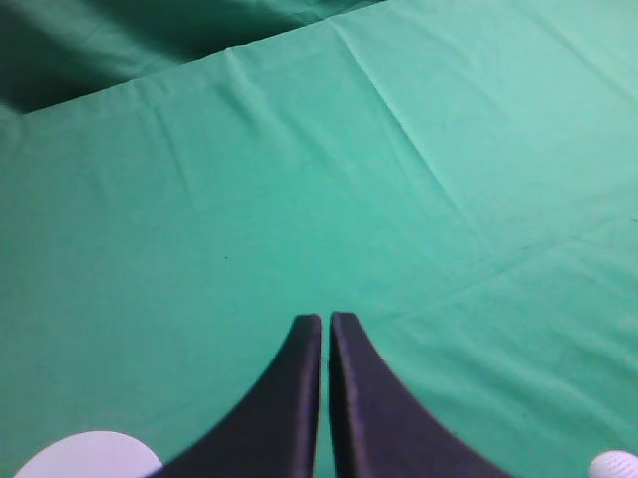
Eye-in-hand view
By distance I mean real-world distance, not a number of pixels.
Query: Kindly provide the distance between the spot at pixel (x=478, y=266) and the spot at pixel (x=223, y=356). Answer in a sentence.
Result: The Euclidean distance from the spot at pixel (x=478, y=266) to the spot at pixel (x=223, y=356) measures 9.0 inches.
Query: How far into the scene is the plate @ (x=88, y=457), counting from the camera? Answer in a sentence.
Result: The depth of the plate @ (x=88, y=457) is 13.8 inches.
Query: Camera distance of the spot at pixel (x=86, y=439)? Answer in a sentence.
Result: From the viewpoint of this photo, the spot at pixel (x=86, y=439) is 14.1 inches away.
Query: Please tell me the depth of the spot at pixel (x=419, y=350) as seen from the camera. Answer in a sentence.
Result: The spot at pixel (x=419, y=350) lies at roughly 15.4 inches from the camera.
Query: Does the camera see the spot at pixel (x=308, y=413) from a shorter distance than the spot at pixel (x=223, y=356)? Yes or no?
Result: Yes
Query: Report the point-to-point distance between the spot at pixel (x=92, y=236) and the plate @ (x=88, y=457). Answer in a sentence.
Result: The spot at pixel (x=92, y=236) and the plate @ (x=88, y=457) sit about 7.6 inches from each other.
